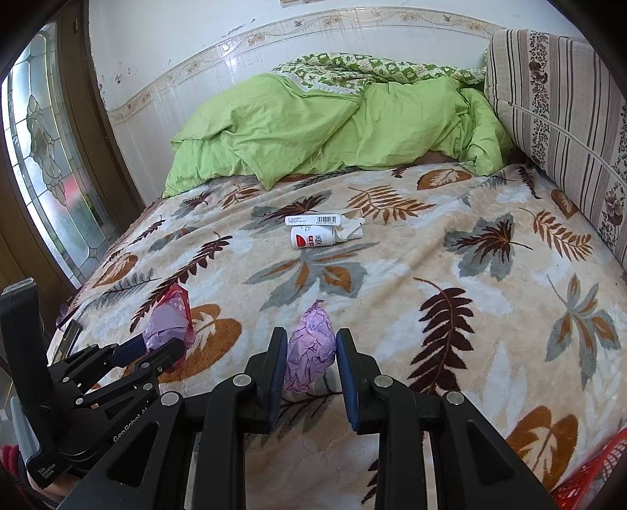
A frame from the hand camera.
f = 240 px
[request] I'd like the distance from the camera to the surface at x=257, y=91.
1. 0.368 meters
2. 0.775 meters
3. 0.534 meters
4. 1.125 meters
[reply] 3
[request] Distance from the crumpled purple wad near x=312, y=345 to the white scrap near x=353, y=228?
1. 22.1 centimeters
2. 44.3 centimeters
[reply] 1
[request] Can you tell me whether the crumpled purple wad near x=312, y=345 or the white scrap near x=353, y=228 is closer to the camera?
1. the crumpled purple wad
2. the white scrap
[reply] 1
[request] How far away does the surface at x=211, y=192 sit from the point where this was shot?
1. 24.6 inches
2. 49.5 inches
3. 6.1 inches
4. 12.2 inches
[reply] 1
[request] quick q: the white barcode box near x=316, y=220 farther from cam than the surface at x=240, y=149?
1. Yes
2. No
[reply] 2
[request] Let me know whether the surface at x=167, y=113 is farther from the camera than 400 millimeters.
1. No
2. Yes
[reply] 2
